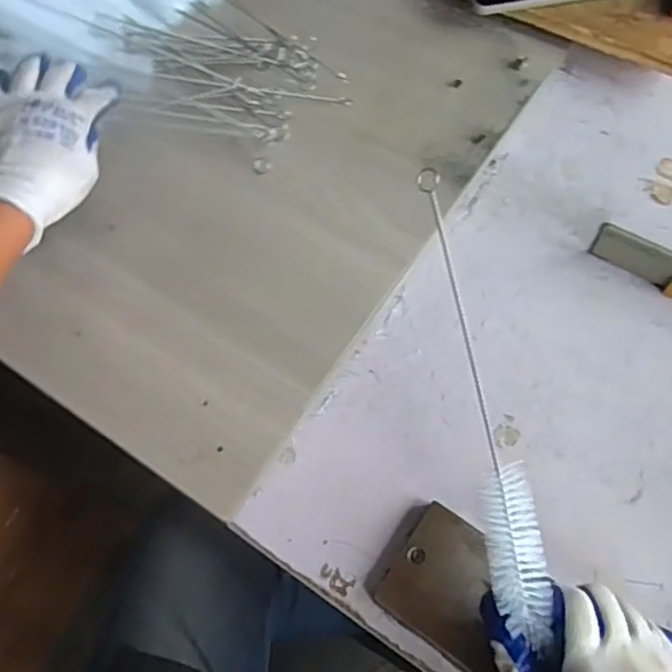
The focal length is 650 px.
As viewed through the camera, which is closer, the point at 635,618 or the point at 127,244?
the point at 635,618

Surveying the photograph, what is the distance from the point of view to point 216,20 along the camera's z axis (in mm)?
674

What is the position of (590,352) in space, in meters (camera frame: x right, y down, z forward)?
(0.205, 0.013, 0.526)

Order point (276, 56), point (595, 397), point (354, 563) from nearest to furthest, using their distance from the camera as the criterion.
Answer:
point (354, 563)
point (595, 397)
point (276, 56)

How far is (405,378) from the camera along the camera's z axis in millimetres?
521

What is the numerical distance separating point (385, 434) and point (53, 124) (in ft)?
1.17

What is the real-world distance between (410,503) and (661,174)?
388 mm

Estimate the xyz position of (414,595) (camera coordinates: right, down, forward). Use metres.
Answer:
(0.054, 0.177, 0.449)

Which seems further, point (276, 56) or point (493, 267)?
point (276, 56)

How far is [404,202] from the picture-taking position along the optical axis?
0.57 meters

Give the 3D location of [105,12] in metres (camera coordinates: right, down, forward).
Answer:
(-0.224, -0.315, 0.629)

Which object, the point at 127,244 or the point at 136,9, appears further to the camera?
the point at 136,9

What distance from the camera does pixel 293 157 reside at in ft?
1.95

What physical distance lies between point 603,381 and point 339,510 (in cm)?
22.9

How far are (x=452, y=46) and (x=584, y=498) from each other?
18.20 inches

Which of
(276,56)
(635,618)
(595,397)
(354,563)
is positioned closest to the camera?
(635,618)

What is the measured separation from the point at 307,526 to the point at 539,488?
0.567 ft

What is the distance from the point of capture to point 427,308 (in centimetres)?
54.0

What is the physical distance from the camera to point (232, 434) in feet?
1.60

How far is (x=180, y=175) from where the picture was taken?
23.33 inches

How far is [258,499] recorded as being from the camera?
1.582 ft

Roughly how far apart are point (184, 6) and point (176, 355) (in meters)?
0.39

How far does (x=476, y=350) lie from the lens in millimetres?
528
